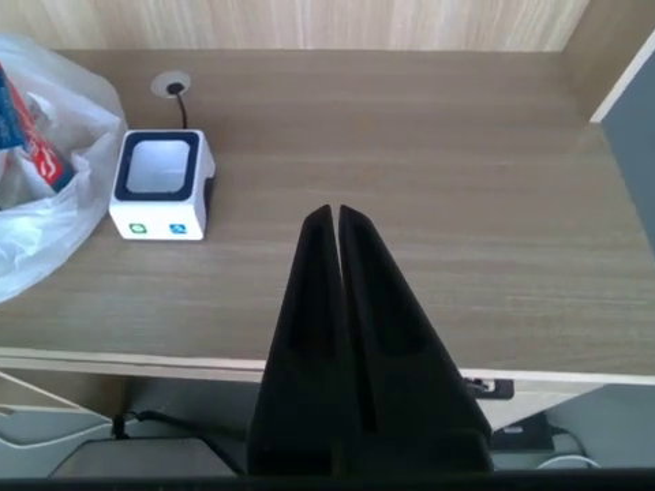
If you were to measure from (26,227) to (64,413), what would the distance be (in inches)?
33.44

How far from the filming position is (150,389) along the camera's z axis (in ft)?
3.547

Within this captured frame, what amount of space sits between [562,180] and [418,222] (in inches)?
7.52

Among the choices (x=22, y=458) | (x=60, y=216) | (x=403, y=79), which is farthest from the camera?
(x=22, y=458)

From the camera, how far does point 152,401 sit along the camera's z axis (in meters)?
1.066

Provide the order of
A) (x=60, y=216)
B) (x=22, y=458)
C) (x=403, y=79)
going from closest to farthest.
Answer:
1. (x=60, y=216)
2. (x=403, y=79)
3. (x=22, y=458)

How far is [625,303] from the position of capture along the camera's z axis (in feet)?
1.584

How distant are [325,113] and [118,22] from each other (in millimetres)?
334

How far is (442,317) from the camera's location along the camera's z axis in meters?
0.462

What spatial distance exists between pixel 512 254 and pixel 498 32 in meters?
0.340

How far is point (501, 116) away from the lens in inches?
23.90

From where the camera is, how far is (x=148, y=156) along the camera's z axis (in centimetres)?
47.8

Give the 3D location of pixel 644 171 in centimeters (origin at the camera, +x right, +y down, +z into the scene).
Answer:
(103.8, -24.5, 152.8)

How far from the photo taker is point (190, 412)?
1056 millimetres

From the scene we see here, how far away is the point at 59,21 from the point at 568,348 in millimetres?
777

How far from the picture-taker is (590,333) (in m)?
0.463

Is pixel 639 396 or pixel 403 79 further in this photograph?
pixel 639 396

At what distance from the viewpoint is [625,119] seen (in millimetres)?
1640

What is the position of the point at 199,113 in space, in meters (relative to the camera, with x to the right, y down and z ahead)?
(-0.174, -0.181, 0.599)

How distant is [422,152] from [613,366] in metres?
0.308

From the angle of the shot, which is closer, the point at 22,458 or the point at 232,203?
the point at 232,203

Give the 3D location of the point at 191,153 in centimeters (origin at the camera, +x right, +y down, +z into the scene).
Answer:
(-14.8, -10.1, 47.9)

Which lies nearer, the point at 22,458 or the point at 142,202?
the point at 142,202
